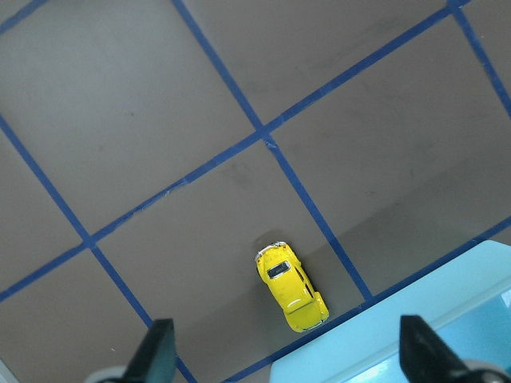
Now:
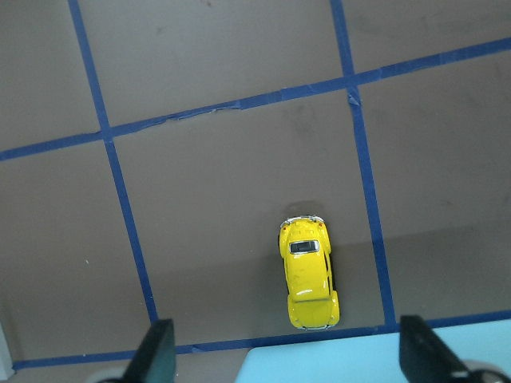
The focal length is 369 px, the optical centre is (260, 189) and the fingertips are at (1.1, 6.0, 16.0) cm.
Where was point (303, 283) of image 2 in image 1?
[289, 297]
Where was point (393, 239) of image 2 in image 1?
[343, 235]
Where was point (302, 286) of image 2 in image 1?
[289, 300]
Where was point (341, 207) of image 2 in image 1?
[294, 226]
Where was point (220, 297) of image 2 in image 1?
[231, 333]
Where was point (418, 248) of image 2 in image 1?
[365, 234]
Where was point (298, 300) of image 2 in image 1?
[291, 311]
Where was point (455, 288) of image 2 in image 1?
[404, 252]
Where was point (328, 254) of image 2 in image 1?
[299, 266]
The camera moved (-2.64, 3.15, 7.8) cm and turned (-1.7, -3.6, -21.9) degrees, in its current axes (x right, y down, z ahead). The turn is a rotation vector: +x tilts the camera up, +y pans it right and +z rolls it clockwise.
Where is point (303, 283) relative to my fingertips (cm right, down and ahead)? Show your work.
In image 1: (289, 297)
Lens distortion: small
Corrected for the turn = (289, 297) rotated by (1.7, 3.6, 21.9) degrees = (271, 293)
Parallax in x = 271 - 303 = -32 px
Pixels from centre = 271 - 260 = 11 px
Depth = (focal length · move right - pixels from centre · move ahead) / parallax = (369 · (-2.64) - 11 · 7.8) / (-32) = (-974.16 - 85.8) / (-32) = -1059.96 / (-32) = 33.1 cm
Right of the camera = (x - centre x) · depth / focal length = (303 - 260) · 33.1 / 369 = 3.9 cm
Down from the camera = (y - centre y) · depth / focal length = (283 - 189) · 33.1 / 369 = 8.4 cm
Offset = (right, down, depth) - fingertips = (3.9, 8.4, 33.1) - (1.1, 6.0, 16.0) = (2.8, 2.4, 17.1) cm
Between the fingers? no
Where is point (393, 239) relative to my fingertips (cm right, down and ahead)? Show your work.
In image 1: (343, 235)
Lens distortion: small
Corrected for the turn = (343, 235) rotated by (1.7, 3.6, 21.9) degrees = (345, 257)
Parallax in x = 345 - 393 = -48 px
Pixels from centre = 345 - 260 = 85 px
Depth = (focal length · move right - pixels from centre · move ahead) / parallax = (369 · (-2.64) - 85 · 7.8) / (-48) = (-974.16 - 663) / (-48) = -1637.16 / (-48) = 34.1 cm
Right of the camera = (x - centre x) · depth / focal length = (393 - 260) · 34.1 / 369 = 12.3 cm
Down from the camera = (y - centre y) · depth / focal length = (239 - 189) · 34.1 / 369 = 4.6 cm
Offset = (right, down, depth) - fingertips = (12.3, 4.6, 34.1) - (1.1, 6.0, 16.0) = (11.2, -1.4, 18.1) cm
Between the fingers? no
